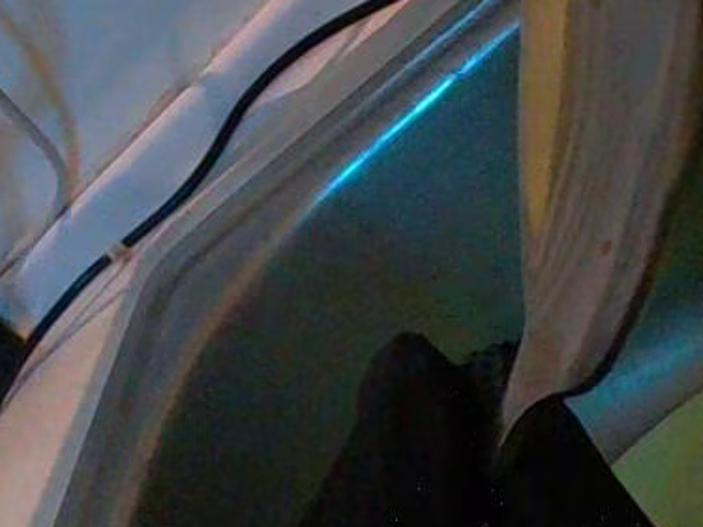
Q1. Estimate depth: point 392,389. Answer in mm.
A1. Approximately 80 mm

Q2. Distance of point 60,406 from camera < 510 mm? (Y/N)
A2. Y

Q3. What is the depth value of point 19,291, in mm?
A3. Approximately 417 mm

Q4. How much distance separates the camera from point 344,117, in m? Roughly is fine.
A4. Approximately 0.25 m

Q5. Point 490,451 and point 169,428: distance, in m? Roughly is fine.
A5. Approximately 0.20 m

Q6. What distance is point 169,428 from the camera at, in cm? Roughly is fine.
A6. Approximately 26 cm

